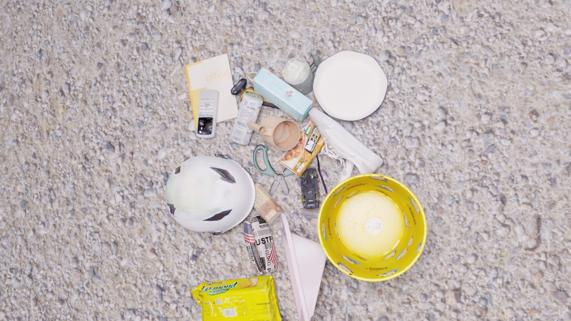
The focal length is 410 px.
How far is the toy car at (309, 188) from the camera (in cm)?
114.1
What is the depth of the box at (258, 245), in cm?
114.8
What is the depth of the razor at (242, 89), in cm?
120.2
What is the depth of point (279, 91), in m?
1.115
